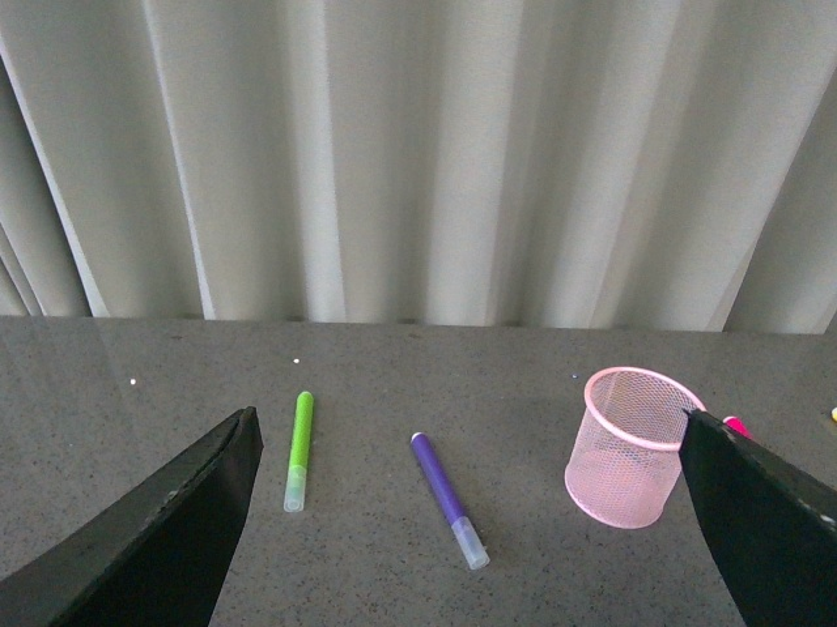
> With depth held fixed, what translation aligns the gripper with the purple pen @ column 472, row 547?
3.2 centimeters right, 26.8 centimeters down.
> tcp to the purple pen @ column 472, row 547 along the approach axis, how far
17.1 centimeters.
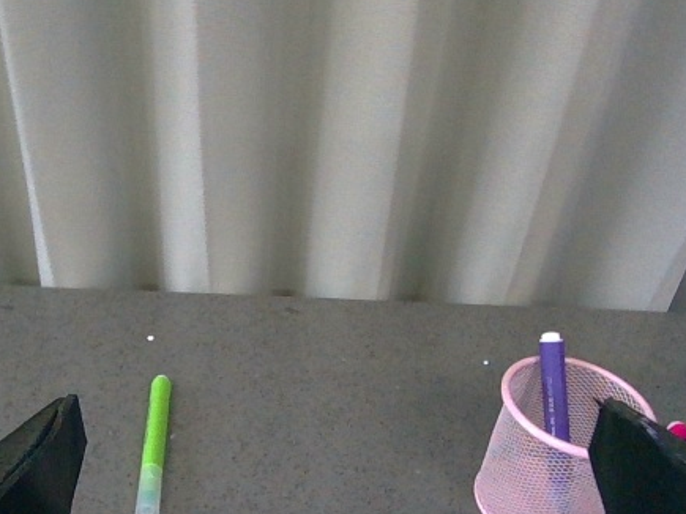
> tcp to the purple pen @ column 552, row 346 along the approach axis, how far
25.1 centimeters.
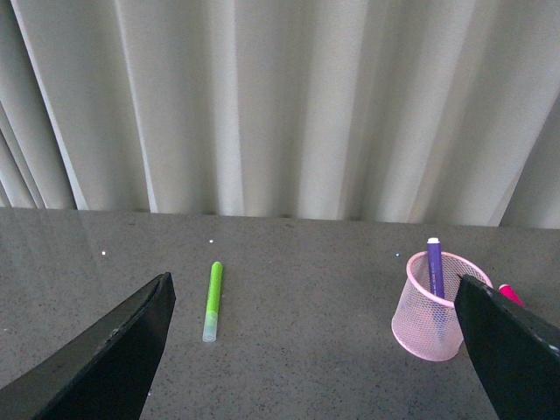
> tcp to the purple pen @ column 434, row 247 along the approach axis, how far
25.1 centimeters.
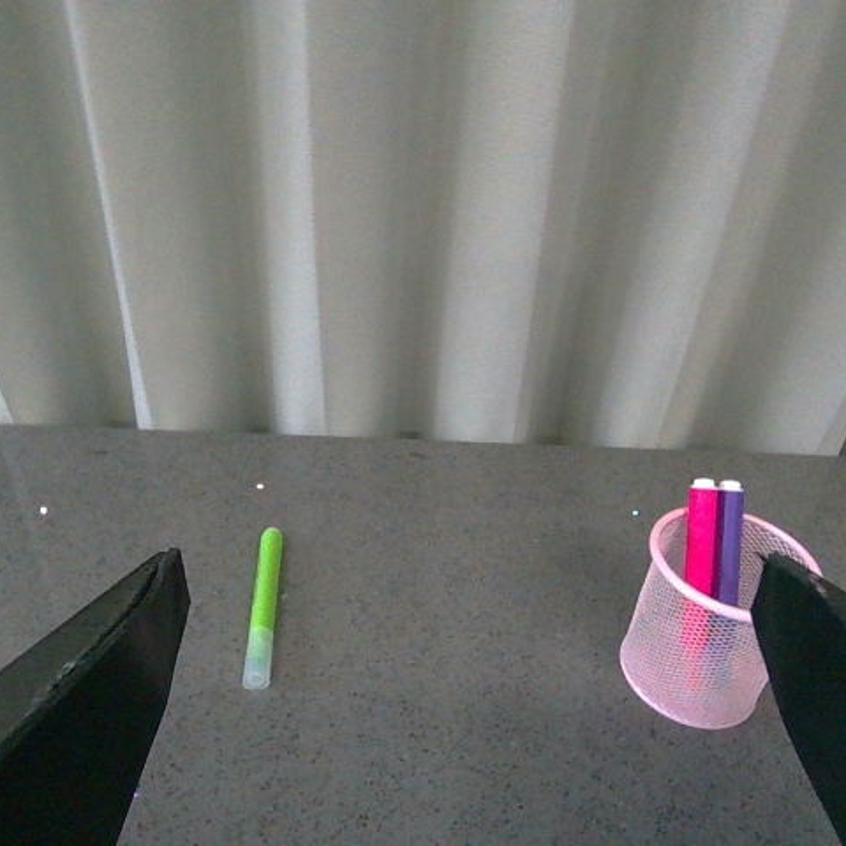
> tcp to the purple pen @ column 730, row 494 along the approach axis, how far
23.8 centimeters.
